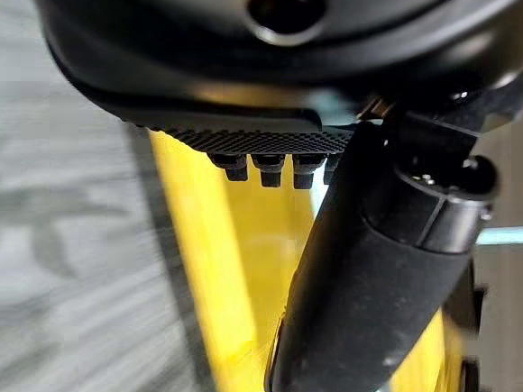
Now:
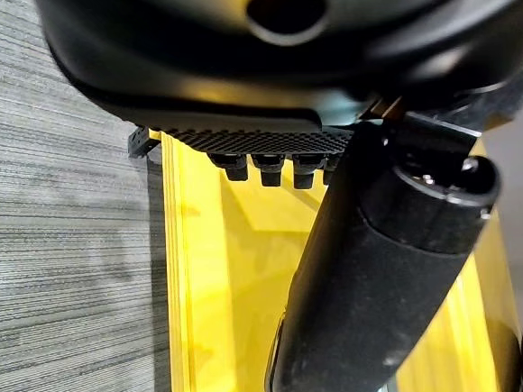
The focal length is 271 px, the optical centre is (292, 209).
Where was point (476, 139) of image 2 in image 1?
on the gripper
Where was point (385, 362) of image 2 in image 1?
on the gripper
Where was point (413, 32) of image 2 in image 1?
on the gripper
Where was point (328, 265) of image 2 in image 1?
on the gripper
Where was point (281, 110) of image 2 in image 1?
on the gripper
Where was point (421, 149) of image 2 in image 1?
on the gripper
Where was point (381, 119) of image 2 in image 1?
on the gripper
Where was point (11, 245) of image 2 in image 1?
out of view
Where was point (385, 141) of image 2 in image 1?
on the gripper
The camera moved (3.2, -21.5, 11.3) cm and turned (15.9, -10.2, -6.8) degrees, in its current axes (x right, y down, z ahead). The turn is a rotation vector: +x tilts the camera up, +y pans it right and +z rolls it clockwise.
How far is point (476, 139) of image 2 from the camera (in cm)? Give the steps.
Same point in image 1: it moves with the camera, so can't triangulate
Depth ~ 5.9 cm
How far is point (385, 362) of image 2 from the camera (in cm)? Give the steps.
Same point in image 1: it moves with the camera, so can't triangulate
Depth ~ 7.5 cm
